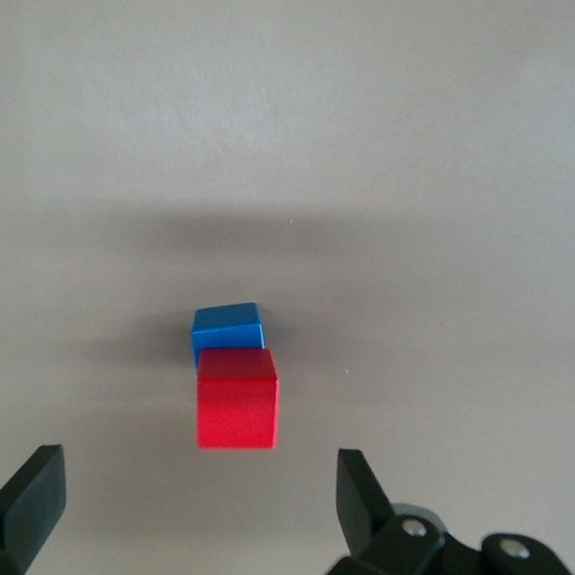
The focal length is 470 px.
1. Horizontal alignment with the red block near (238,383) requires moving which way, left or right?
Right.
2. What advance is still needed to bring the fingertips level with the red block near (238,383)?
Approx. 11.3 centimeters.
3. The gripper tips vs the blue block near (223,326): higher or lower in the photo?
Lower.
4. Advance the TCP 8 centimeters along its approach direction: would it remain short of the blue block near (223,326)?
Yes.
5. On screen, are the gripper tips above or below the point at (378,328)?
Below.
